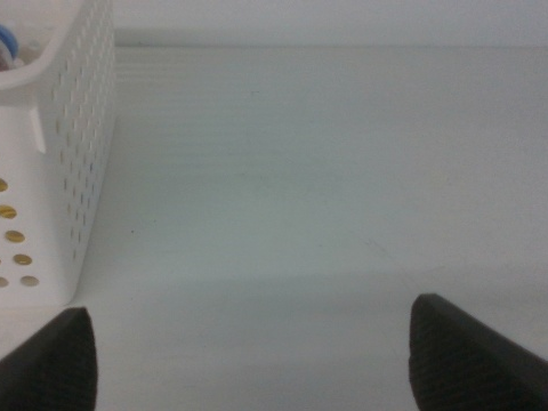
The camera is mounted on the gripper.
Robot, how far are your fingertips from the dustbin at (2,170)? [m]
The gap is 0.159 metres.
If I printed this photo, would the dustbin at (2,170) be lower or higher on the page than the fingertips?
In the photo, the dustbin at (2,170) appears higher than the fingertips.
